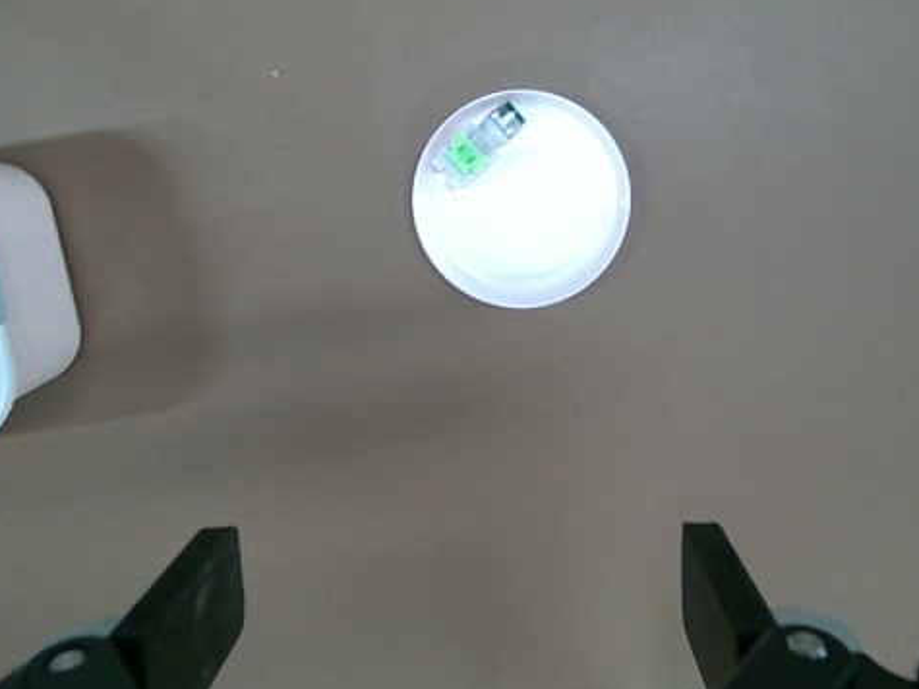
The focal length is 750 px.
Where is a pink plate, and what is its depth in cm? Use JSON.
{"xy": [525, 198], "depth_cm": 65.3}
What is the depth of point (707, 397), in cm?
66.8
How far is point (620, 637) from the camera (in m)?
0.697
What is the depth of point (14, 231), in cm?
58.7
